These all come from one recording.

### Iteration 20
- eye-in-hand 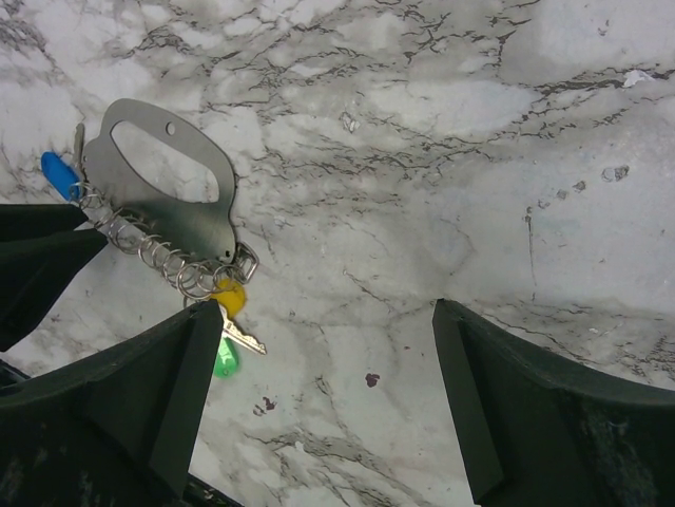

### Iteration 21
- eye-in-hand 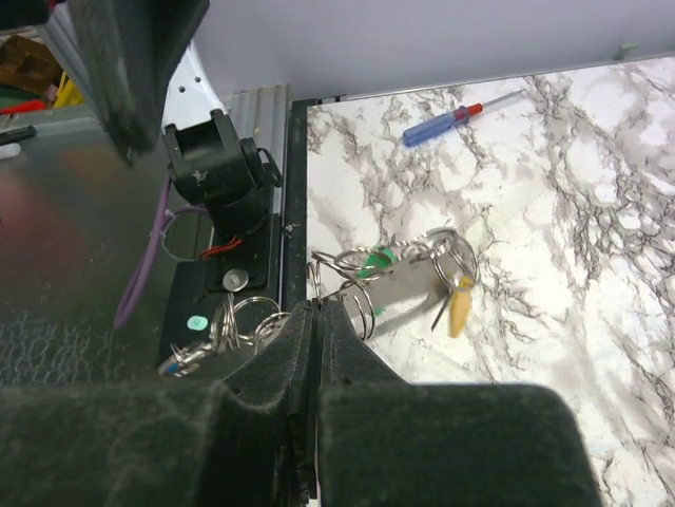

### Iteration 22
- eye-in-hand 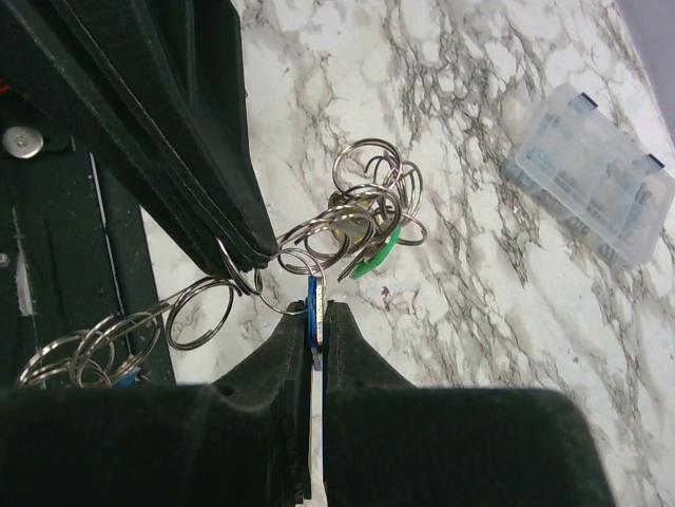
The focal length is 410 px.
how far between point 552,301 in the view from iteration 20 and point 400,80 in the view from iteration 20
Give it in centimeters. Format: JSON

{"value_cm": 12.6}

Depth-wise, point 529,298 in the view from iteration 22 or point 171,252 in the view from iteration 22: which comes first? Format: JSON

{"value": "point 171,252 in the view from iteration 22"}

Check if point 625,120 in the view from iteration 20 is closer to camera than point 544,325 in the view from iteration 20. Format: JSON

{"value": true}

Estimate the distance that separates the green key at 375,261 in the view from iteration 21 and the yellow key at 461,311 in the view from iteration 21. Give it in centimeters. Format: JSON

{"value_cm": 10.2}

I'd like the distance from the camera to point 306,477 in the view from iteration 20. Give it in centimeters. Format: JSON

{"value_cm": 27.0}

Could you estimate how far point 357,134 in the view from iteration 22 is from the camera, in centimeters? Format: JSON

{"value_cm": 44.5}

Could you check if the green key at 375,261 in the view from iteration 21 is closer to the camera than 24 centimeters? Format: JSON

{"value": false}

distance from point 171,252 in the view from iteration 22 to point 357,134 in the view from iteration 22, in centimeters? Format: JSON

{"value_cm": 22.5}

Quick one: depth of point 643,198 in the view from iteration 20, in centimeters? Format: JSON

{"value_cm": 16.7}

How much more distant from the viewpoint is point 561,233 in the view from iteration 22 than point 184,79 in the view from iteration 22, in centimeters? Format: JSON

{"value_cm": 40.6}

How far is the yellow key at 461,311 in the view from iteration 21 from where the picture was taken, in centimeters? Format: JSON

{"value_cm": 40.8}

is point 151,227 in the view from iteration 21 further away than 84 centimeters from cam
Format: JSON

{"value": false}

